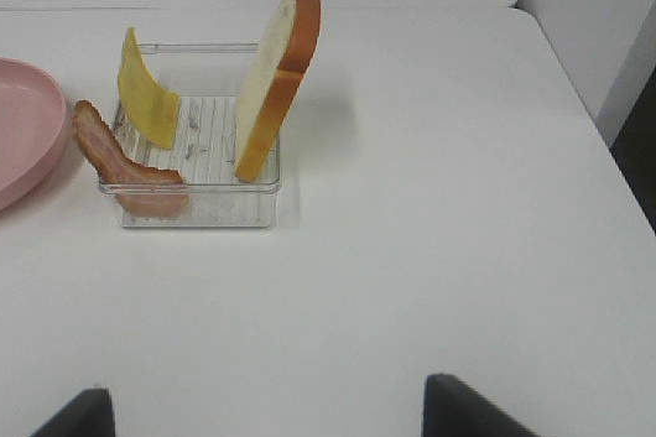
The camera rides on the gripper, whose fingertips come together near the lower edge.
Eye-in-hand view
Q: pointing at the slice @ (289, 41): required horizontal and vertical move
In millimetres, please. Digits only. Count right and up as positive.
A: (25, 63)
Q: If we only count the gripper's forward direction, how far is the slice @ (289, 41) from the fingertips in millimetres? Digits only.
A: 324
